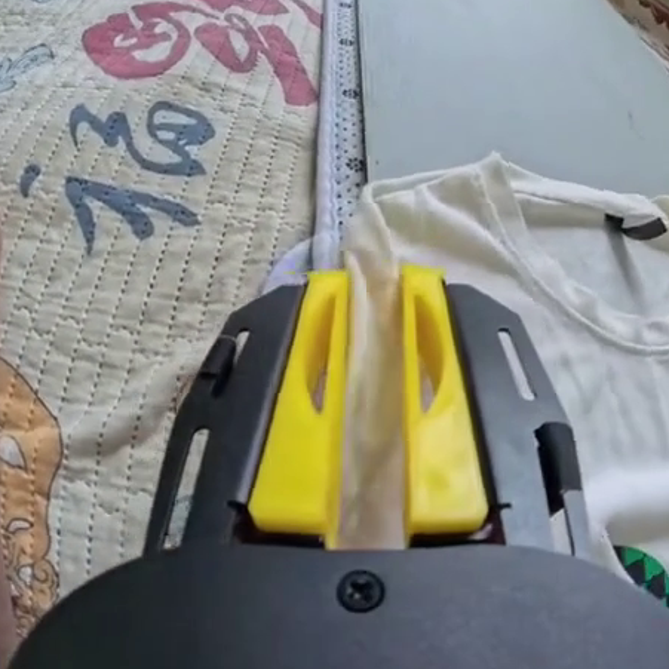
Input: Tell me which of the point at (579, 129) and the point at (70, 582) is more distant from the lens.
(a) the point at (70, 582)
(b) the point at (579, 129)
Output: (b) the point at (579, 129)
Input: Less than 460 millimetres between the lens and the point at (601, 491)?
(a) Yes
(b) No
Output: (a) Yes
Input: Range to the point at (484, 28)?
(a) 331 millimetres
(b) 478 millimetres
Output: (a) 331 millimetres
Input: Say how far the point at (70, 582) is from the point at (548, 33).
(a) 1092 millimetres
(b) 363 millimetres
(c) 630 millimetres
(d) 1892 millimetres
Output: (c) 630 millimetres
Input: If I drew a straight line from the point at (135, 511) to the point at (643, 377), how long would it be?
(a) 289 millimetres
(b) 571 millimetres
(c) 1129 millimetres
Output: (a) 289 millimetres
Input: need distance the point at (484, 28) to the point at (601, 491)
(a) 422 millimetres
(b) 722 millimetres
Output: (a) 422 millimetres
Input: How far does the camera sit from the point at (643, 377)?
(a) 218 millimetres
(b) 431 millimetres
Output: (a) 218 millimetres
